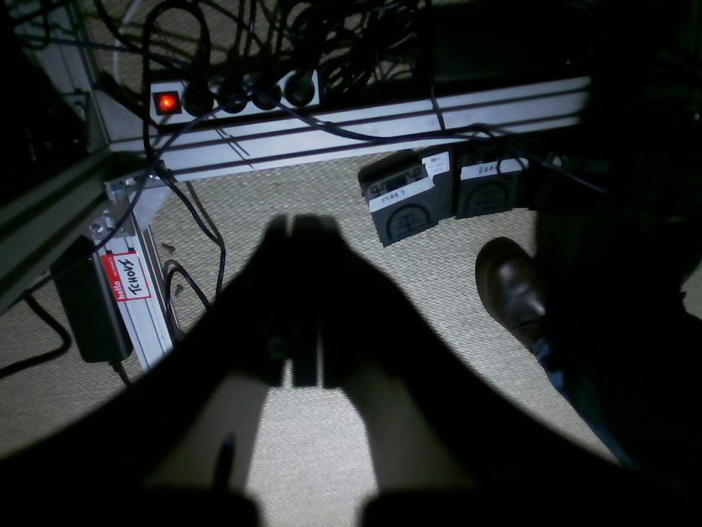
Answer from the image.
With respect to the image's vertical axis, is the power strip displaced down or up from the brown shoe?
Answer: Up
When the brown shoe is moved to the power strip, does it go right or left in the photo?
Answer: Left
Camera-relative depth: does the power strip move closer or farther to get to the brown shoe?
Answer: Farther
